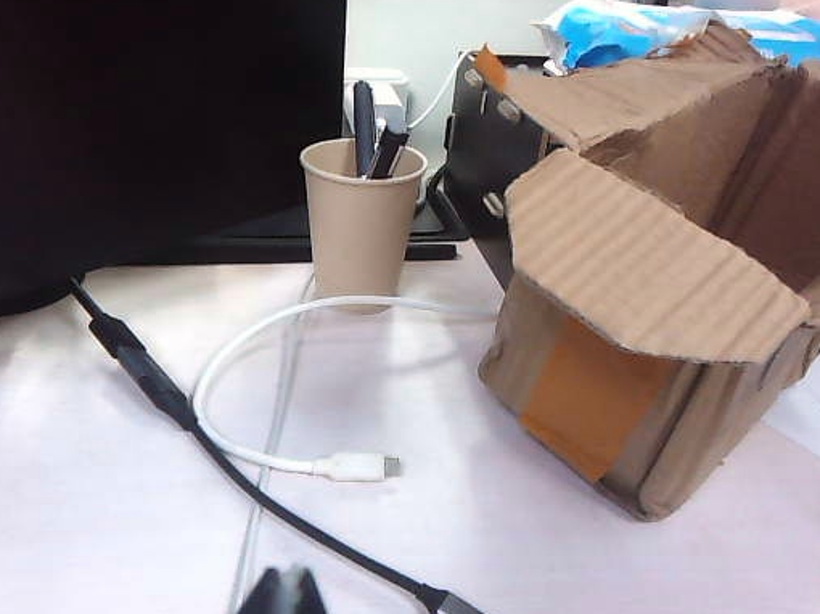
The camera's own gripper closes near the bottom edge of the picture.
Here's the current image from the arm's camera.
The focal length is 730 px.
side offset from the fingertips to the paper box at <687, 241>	right 114 millimeters
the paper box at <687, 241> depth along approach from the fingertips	155 millimeters
